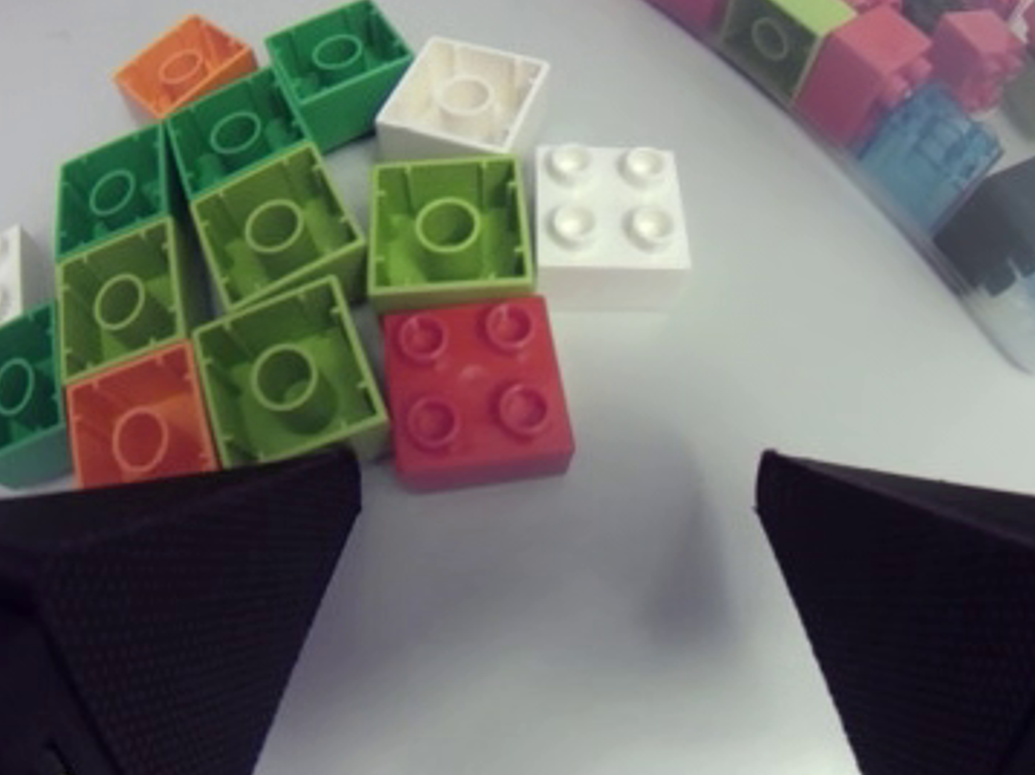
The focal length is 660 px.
Operator: With x counting up from the image's left edge, would assigning the orange brick at 198,59's x to the lime green brick at 449,212 by mistake give an x that is too small or too large?
Robot: too small
Operator: If the arm picks up objects in order from the right of the image to the left, which does it grab first, the white brick at 608,198 or the orange brick at 198,59?
Robot: the white brick
Operator: A person facing the same way as the camera: which side of the lime green brick at 449,212 is the white brick at 608,198 on for them, left or right?
Robot: right
Operator: Reading the image from its top edge downward, does the white brick at 608,198 come after the orange brick at 198,59?
Robot: yes
